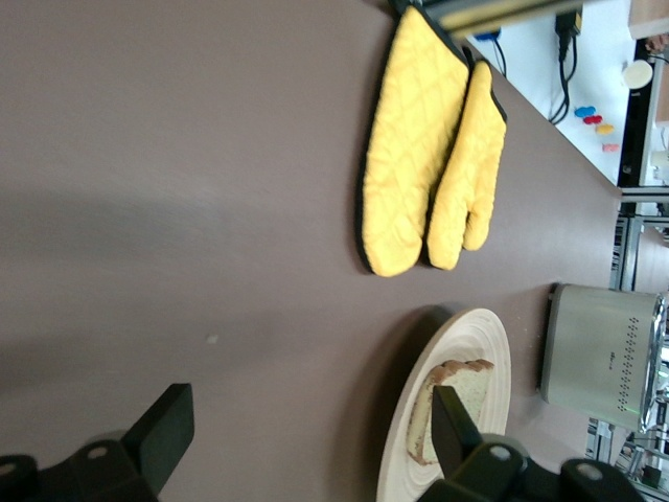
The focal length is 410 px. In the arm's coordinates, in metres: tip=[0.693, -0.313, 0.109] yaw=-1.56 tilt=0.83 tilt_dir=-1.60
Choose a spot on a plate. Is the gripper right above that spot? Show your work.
Plate: pixel (488, 340)
Spot straight below the gripper: (180, 347)
Offset right in the image ≈ 0.381 m
Offset up in the image ≈ -0.088 m
Image right, in the arm's axes = (cos(yaw), sin(yaw)) = (cos(-1.56), sin(-1.56)) = (0.011, -1.000)
Image up, in the arm's axes = (-sin(yaw), cos(yaw)) = (1.000, 0.011)
Move = offset right * image right + offset up * image up = 0.381 * (0.011, -1.000) + (-0.088) * (1.000, 0.011) = (-0.084, -0.382) m
Goal = tip + move = (0.693, -0.313) + (-0.084, -0.382) = (0.609, -0.695) m
Distance to move = sqrt((-0.084)^2 + (-0.382)^2) = 0.391 m
Lined up (within 0.02 m)? 0.391 >= 0.02, so no
